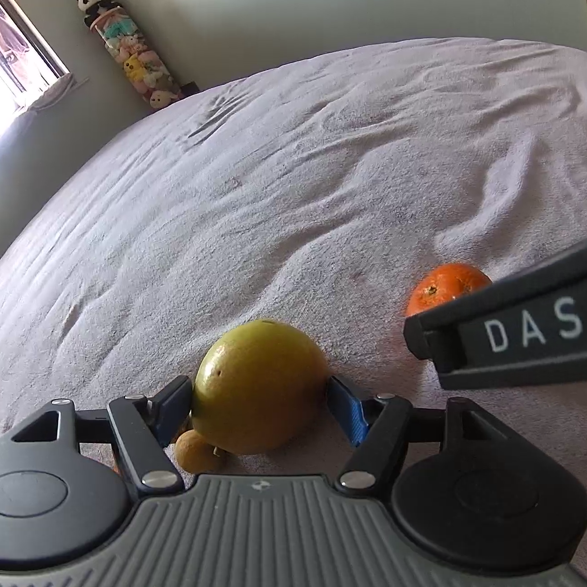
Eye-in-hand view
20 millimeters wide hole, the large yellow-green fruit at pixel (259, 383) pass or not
no
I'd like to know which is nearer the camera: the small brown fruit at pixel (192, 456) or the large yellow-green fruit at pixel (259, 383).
In the comparison between the small brown fruit at pixel (192, 456) and the large yellow-green fruit at pixel (259, 383), the closer to the camera is the large yellow-green fruit.
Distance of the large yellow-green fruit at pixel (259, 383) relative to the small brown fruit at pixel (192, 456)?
The vector from the small brown fruit at pixel (192, 456) to the large yellow-green fruit at pixel (259, 383) has a length of 65 millimeters.
